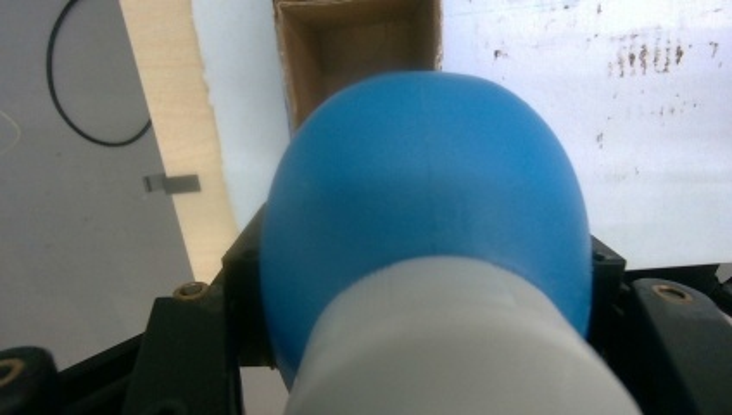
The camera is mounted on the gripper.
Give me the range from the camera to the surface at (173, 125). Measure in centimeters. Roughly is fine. roughly 43 centimeters
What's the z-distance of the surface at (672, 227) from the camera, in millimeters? roughly 427 millimeters
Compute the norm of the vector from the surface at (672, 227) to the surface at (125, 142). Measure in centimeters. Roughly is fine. roughly 127 centimeters
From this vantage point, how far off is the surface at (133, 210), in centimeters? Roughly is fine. roughly 115 centimeters
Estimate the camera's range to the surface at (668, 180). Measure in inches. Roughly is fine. roughly 16 inches
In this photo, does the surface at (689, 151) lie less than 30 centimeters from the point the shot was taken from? no
